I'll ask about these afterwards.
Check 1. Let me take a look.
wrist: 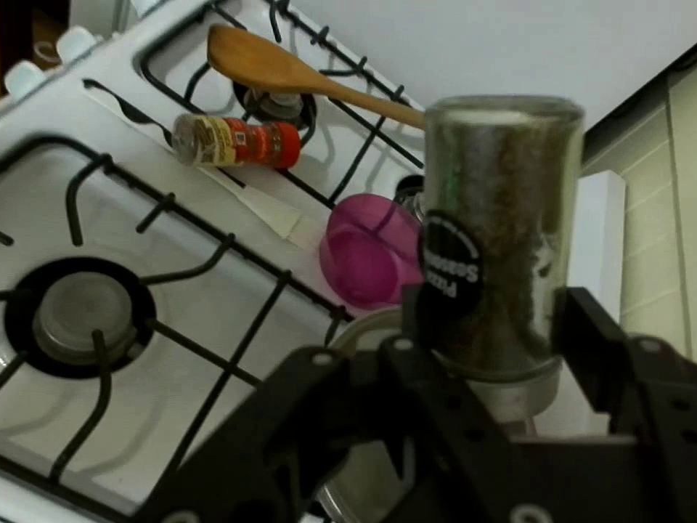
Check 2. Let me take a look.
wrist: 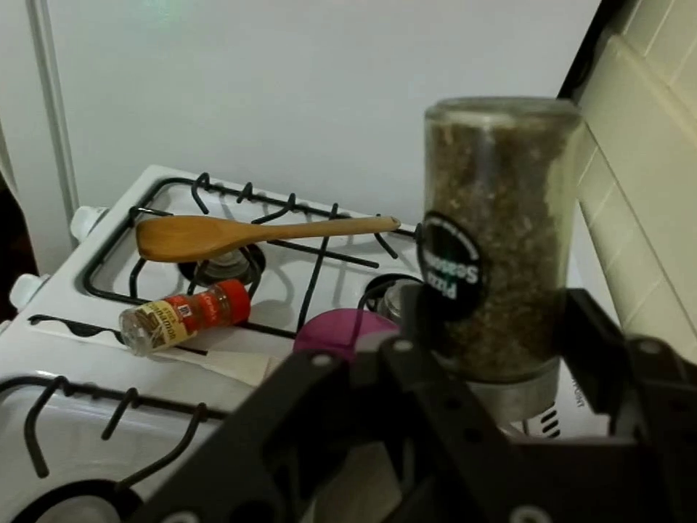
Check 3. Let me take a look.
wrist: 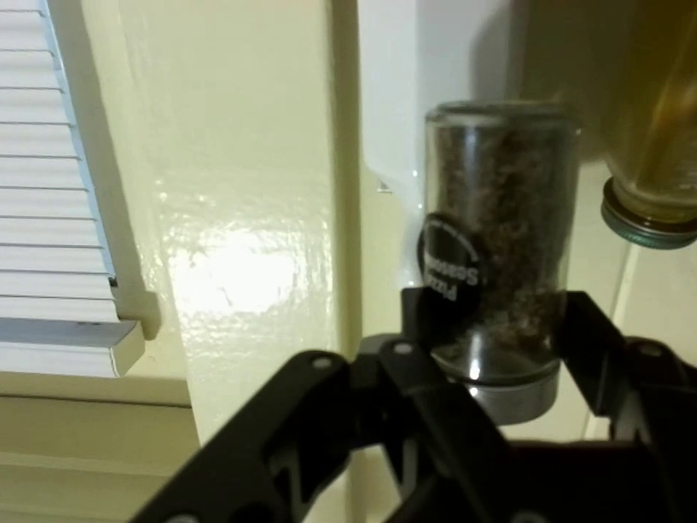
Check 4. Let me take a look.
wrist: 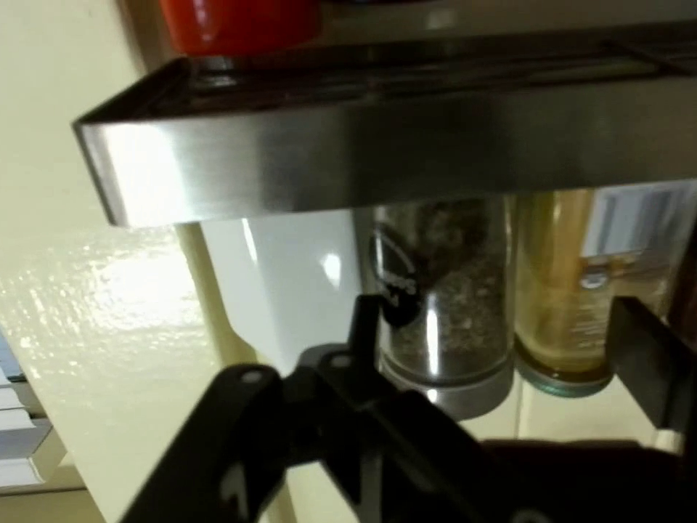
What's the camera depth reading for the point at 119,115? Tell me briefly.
11.9cm from the camera.
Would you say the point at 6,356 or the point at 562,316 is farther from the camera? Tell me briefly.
The point at 6,356 is more distant.
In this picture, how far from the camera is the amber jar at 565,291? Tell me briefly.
Around 16.2cm.
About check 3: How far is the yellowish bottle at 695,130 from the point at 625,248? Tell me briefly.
It's about 9.5cm.
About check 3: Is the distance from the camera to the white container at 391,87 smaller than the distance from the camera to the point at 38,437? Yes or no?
yes
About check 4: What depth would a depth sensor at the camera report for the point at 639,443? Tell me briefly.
It's roughly 29.4cm from the lens.
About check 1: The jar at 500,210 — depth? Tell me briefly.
Approximately 13.0cm.
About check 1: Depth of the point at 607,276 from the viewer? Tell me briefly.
About 57.3cm from the camera.
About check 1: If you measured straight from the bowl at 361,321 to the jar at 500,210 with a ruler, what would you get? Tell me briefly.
I get 25.9cm.
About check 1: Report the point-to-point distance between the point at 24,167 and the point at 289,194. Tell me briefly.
~22.2cm
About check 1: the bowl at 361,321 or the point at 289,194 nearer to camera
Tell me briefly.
It's the bowl at 361,321.
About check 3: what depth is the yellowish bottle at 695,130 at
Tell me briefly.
Looks like 16.7cm.
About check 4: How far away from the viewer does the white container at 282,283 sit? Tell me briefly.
Somewhere near 16.2cm.
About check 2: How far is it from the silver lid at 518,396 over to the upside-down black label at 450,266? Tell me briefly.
Looks like 4.2cm.
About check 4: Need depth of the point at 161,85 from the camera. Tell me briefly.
14.3cm or so.
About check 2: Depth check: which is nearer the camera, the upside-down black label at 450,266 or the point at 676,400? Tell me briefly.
the point at 676,400
